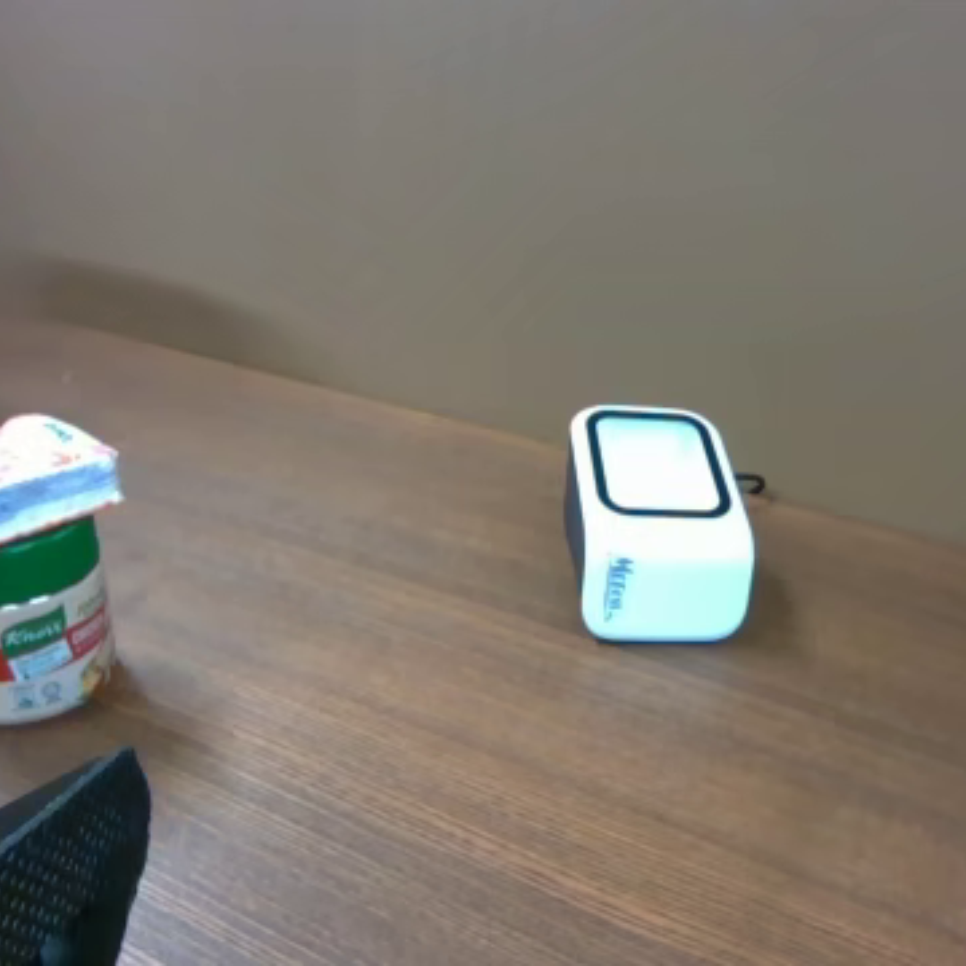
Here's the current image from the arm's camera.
Question: If a robot used the jar's position as its estimate of where the white box-shaped barcode scanner is, which way would that estimate be off in the image, left or right? Format: JSON
Answer: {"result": "left"}

Question: If the white box-shaped barcode scanner slid a bit leftward in the camera's view, would the room between it and the gripper become larger or smaller? Format: JSON
Answer: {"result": "smaller"}

Question: From the camera's view, if the gripper moved a little rightward, would the space between it and the jar get larger or smaller? Format: JSON
Answer: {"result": "larger"}

